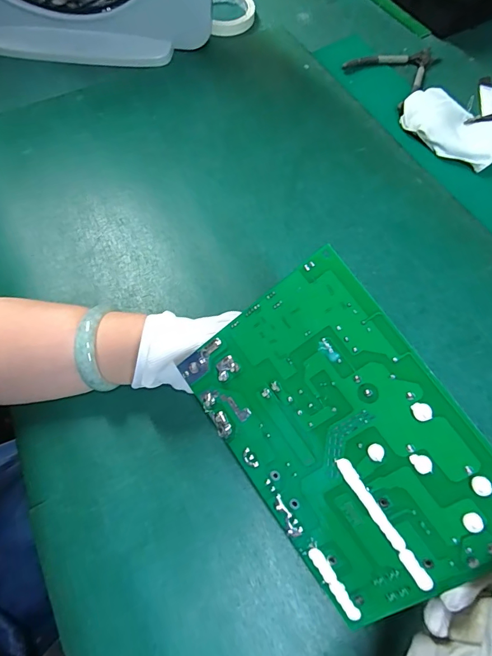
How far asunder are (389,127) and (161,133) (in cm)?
29.2

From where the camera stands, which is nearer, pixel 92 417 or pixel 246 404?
pixel 246 404

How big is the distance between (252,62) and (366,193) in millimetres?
261

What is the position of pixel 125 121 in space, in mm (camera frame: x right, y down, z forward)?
(-152, -260, 462)

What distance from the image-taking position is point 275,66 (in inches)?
19.77

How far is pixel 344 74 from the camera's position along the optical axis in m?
0.509

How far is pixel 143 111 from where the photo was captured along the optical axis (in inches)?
18.44

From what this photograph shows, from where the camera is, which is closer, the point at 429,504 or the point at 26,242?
the point at 429,504

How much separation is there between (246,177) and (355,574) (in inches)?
15.04

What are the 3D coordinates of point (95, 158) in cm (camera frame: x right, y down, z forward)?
(-17.8, -20.4, 44.3)

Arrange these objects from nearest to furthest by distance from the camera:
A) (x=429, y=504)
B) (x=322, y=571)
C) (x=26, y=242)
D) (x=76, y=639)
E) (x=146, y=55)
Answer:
1. (x=429, y=504)
2. (x=322, y=571)
3. (x=76, y=639)
4. (x=26, y=242)
5. (x=146, y=55)

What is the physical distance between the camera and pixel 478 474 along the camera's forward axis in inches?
8.90

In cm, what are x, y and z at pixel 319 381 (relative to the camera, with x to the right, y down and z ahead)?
(4.6, 3.2, 25.1)

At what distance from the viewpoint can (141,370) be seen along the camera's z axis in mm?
297

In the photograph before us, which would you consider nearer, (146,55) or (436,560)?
(436,560)

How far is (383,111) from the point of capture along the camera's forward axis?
482 millimetres

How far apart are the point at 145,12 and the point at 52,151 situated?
221 mm

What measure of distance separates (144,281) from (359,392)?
0.801 feet

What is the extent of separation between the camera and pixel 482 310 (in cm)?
39.2

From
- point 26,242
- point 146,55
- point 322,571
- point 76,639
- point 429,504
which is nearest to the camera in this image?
point 429,504

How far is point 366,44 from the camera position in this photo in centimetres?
52.9

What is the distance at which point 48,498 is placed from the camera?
32.6 centimetres

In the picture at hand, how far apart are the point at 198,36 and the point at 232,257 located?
34.4cm
